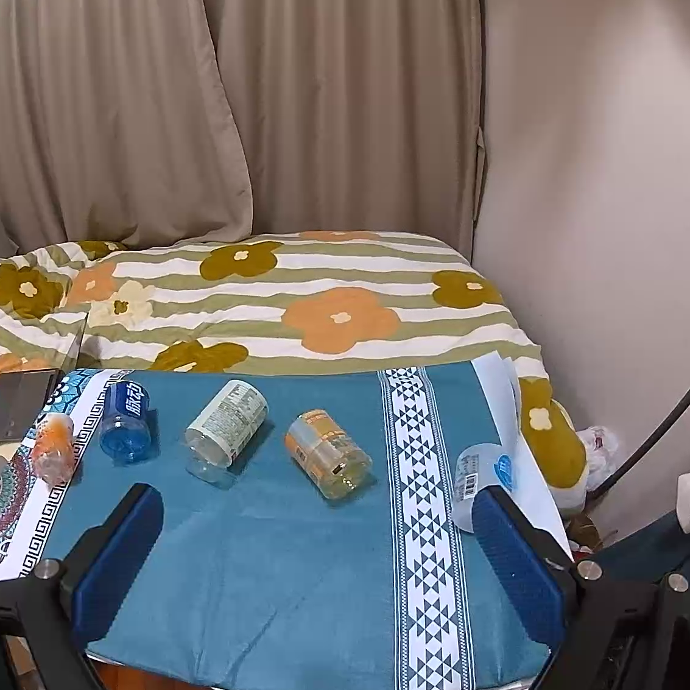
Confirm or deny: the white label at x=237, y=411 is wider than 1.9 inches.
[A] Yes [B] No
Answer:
[A] Yes
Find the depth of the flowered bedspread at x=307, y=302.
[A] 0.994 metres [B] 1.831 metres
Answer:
[A] 0.994 metres
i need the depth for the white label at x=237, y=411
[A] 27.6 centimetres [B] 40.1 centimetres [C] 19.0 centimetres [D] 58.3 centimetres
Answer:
[B] 40.1 centimetres
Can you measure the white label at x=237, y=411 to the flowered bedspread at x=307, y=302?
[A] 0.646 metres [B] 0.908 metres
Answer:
[A] 0.646 metres
